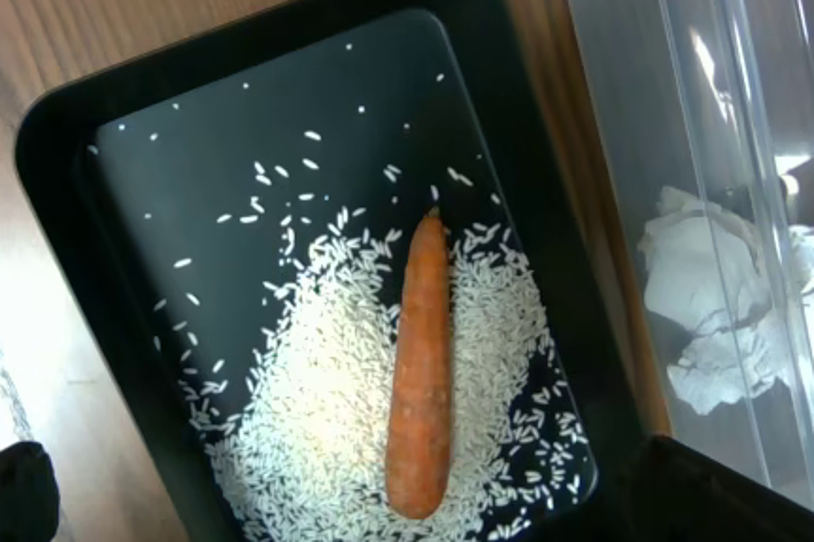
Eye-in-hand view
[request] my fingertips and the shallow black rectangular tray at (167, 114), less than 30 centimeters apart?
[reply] yep
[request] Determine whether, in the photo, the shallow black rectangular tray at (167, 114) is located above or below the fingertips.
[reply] above
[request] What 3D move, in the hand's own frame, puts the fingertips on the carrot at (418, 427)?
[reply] right 3.4 centimeters, then down 10.4 centimeters, then forward 12.7 centimeters
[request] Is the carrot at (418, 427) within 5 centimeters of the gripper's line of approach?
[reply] nope
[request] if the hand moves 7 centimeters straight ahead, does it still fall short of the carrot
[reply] yep
